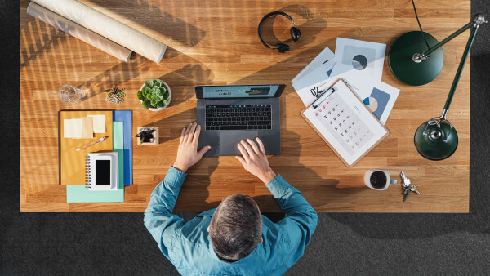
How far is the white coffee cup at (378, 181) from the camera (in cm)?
131.4
